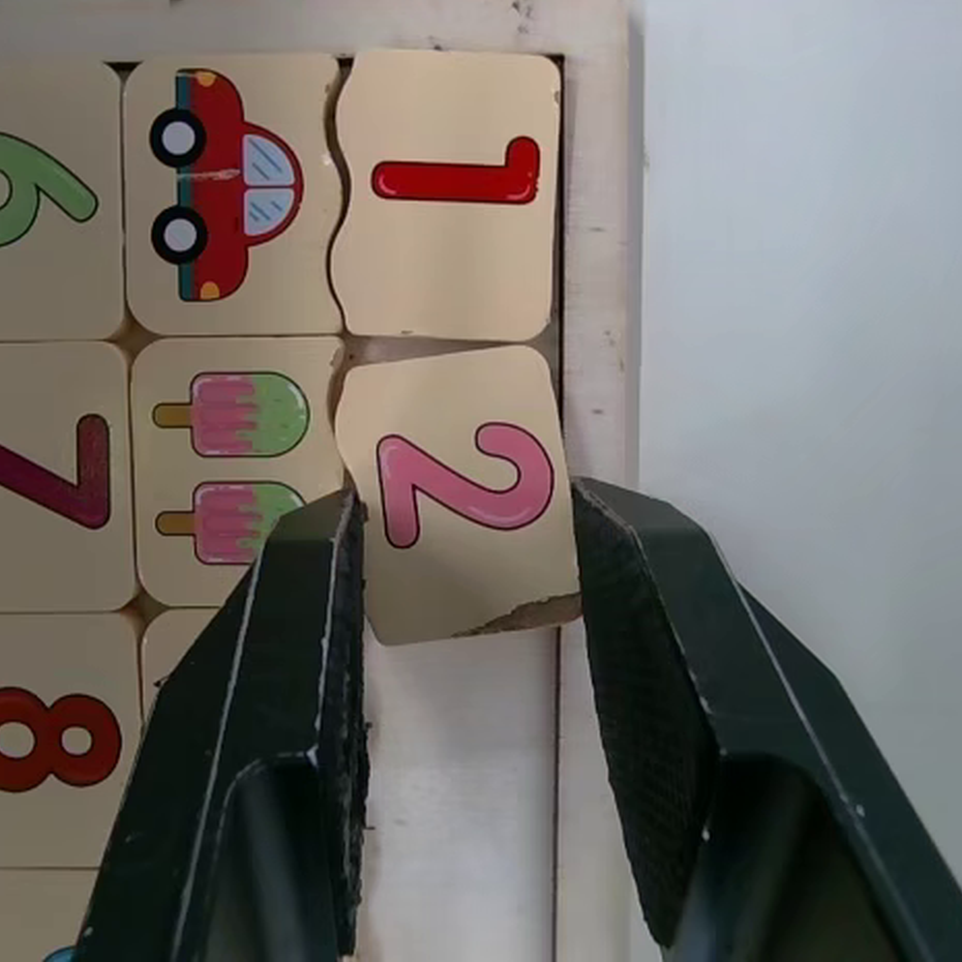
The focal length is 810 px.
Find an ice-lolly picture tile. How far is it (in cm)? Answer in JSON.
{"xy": [234, 187], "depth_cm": 10.2}
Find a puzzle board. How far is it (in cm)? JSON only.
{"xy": [497, 21], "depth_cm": 10.2}
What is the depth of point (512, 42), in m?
0.102
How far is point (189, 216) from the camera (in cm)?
10.2
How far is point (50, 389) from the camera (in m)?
0.104
